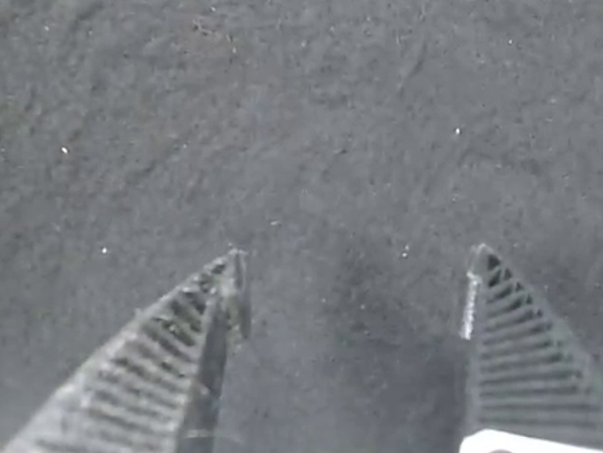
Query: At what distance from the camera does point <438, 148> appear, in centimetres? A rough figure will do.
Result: 16 cm
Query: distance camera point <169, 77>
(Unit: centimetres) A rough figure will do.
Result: 16 cm
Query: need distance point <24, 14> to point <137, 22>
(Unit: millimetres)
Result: 30 mm
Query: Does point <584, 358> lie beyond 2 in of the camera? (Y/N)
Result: Y
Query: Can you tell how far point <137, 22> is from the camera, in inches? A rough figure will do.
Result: 6 in
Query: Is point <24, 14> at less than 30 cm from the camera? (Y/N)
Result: Y
